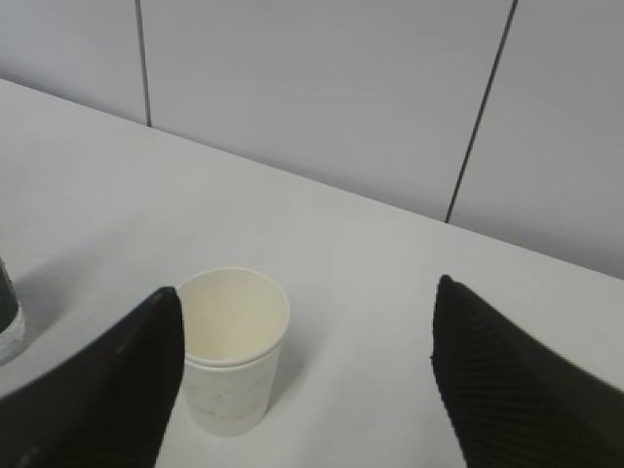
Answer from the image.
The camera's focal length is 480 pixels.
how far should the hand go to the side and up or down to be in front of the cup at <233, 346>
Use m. left: 0.048, down: 0.136
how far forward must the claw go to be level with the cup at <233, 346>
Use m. 0.154
